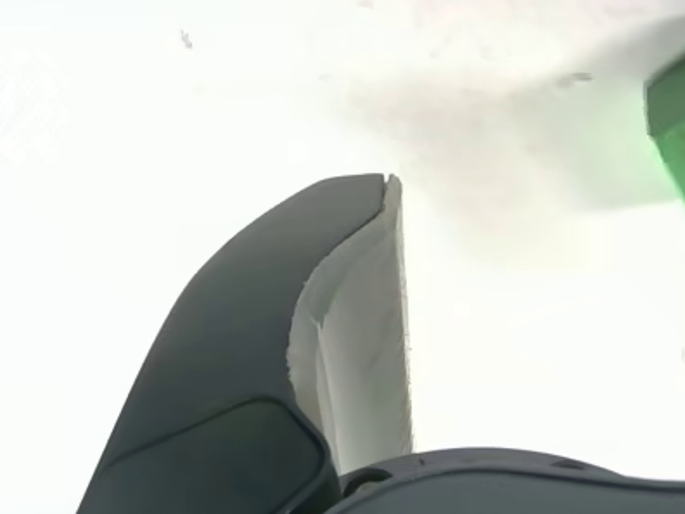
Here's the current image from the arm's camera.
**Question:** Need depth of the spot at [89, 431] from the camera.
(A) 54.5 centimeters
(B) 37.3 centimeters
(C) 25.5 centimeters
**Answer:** (B)

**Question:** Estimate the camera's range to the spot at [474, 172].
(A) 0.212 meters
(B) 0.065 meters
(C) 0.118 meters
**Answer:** (A)

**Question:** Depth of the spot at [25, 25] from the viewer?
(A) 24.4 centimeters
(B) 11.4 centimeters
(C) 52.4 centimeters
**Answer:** (A)

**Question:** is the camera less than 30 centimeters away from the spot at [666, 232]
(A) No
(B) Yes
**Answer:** (B)

